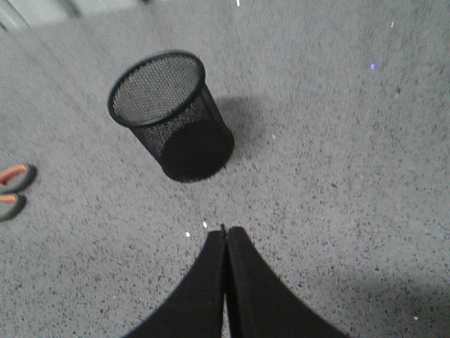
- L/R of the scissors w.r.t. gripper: left
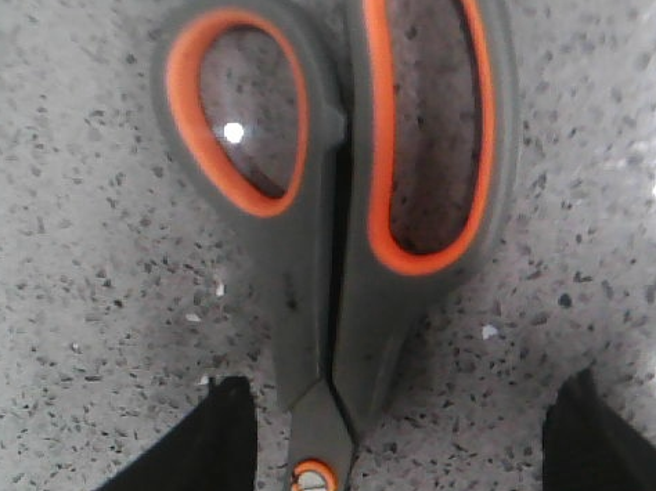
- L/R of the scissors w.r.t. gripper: left
